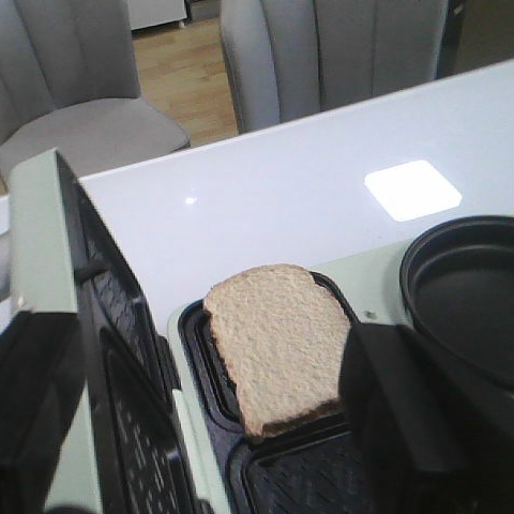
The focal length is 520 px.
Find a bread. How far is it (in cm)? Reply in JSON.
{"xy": [280, 327], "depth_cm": 39.2}
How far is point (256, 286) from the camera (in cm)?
42.5
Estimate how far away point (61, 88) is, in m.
1.516
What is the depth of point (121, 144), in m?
1.353
